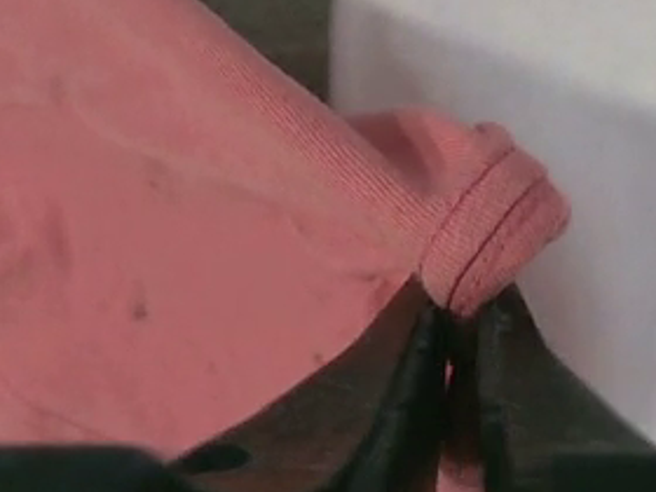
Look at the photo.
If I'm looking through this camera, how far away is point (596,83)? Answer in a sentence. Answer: The camera's distance to point (596,83) comes out to 220 millimetres.
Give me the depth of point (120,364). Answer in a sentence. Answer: In this image, the depth of point (120,364) is roughly 313 millimetres.
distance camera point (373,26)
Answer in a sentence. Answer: The image puts point (373,26) at a depth of 229 millimetres.
